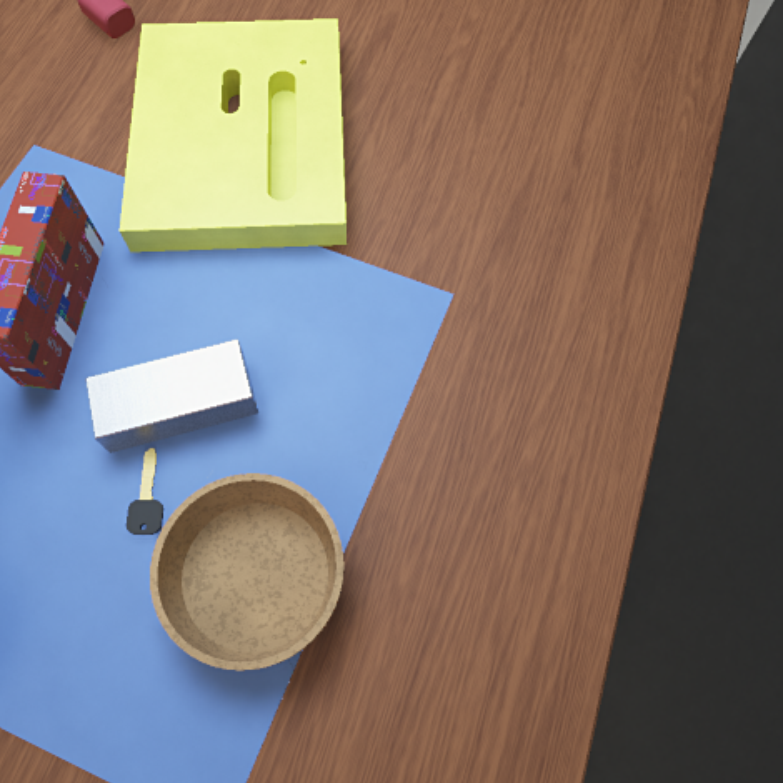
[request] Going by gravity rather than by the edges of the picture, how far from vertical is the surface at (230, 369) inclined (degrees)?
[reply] 90
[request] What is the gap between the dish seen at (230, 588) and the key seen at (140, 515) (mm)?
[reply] 19
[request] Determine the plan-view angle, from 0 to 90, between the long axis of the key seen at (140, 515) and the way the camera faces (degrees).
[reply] 6
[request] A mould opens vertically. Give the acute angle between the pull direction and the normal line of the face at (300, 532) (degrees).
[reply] 1
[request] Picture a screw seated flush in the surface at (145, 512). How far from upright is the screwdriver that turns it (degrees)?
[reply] 0
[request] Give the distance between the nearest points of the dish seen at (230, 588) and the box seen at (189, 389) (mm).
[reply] 49
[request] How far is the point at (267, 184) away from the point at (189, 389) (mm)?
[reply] 169
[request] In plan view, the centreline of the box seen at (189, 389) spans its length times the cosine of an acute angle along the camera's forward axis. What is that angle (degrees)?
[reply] 68
